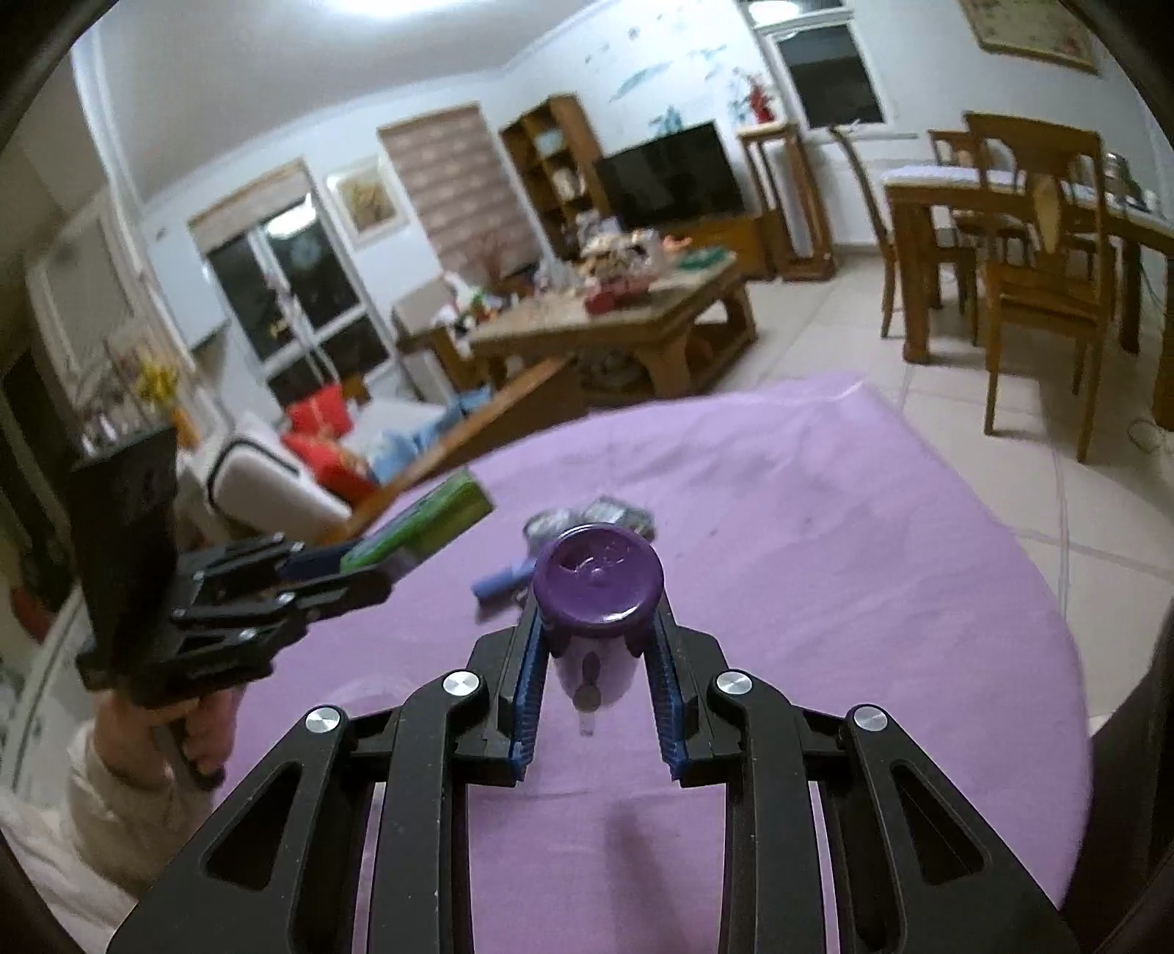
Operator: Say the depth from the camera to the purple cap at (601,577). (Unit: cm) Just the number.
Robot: 9.3
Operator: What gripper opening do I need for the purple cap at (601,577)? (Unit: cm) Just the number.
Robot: 2.7
